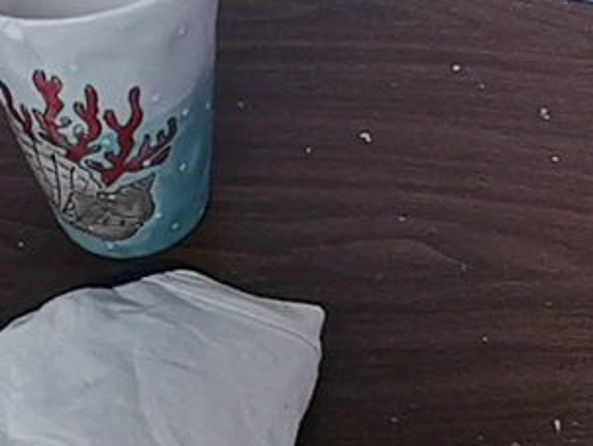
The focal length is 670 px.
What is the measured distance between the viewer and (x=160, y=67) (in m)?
0.208

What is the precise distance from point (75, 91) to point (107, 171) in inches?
1.72

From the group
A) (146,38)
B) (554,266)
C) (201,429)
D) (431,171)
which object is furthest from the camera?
(431,171)

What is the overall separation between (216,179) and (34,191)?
0.092 metres

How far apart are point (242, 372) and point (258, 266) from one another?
0.065m

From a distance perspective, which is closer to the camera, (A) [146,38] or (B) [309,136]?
(A) [146,38]

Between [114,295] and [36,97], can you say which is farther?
[114,295]

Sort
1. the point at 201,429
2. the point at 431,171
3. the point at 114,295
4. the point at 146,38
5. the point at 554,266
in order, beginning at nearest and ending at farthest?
the point at 146,38 < the point at 201,429 < the point at 114,295 < the point at 554,266 < the point at 431,171

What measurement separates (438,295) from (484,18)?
221 mm

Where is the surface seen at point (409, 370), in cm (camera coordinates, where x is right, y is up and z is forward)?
(4.8, -6.0, 27.0)

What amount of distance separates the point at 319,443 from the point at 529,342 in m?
0.105

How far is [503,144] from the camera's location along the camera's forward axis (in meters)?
0.352

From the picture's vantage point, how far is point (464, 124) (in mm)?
358

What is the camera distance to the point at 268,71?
0.373 metres

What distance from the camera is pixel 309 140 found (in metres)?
0.343

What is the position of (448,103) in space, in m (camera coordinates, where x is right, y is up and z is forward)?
(0.087, 0.068, 0.368)

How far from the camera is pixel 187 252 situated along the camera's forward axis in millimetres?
298

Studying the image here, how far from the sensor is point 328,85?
370mm

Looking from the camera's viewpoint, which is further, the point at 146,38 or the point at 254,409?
the point at 254,409

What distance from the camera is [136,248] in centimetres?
28.8

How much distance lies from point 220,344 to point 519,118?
0.222 meters

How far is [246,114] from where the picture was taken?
35.2 centimetres

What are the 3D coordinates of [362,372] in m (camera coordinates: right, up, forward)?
(0.028, -0.061, 0.269)
